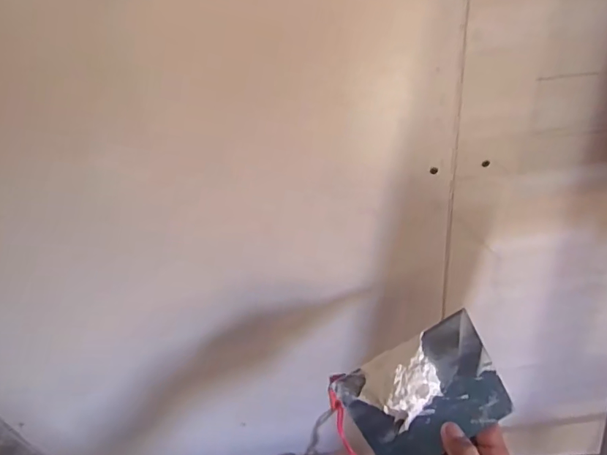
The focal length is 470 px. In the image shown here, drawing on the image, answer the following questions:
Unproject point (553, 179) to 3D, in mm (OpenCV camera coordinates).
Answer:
(238, -45, 424)

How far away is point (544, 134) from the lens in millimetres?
391

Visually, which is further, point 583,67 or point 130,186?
point 130,186

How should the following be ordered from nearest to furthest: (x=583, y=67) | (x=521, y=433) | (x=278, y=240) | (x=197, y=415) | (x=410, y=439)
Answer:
(x=583, y=67) < (x=410, y=439) < (x=278, y=240) < (x=197, y=415) < (x=521, y=433)

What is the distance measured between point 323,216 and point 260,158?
0.273 ft

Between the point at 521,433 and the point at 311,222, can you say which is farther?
the point at 521,433

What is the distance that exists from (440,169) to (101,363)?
1.551ft

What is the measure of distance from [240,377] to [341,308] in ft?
0.629

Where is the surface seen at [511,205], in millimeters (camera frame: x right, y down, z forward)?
(206, -21, 444)

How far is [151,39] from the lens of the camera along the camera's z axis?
348mm

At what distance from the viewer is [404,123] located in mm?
387

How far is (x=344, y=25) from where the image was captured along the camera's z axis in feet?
1.110

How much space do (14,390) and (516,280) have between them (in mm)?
638

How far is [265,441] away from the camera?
74.8 cm

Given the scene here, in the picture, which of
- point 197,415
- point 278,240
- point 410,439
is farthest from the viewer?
point 197,415

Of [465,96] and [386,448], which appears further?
[386,448]

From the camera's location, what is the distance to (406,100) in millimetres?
374

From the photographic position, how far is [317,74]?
1.191 feet

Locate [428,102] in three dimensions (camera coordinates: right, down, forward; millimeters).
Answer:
(103, -101, 374)

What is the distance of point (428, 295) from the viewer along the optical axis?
52.5 centimetres

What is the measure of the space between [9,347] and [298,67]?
1.597ft

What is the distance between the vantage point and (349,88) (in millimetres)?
370

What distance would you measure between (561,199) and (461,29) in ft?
0.685
